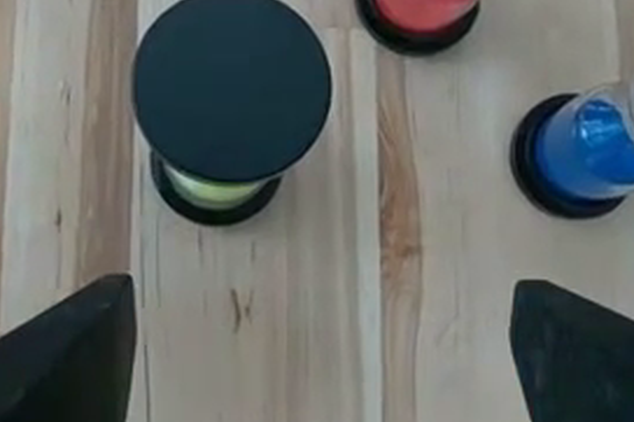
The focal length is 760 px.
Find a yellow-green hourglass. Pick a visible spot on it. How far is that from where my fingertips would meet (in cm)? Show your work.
Where the fingertips would meet: pixel (325, 324), depth ≈ 11.0 cm
Yellow-green hourglass: pixel (231, 99), depth ≈ 17.3 cm
Forward = object depth − fingertip depth = 17.3 − 11.0 = 6.3 cm
Right of the fingertips ≈ -1.5 cm
Down from the fingertips ≈ -4.0 cm
Straight-line distance = √(forward² + right² + down²) = √(6.3² + (-1.5)² + (-4.0)²) = 7.6 cm
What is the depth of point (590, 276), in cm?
27.4
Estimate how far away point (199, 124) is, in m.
0.17
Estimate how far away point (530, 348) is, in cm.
10.1
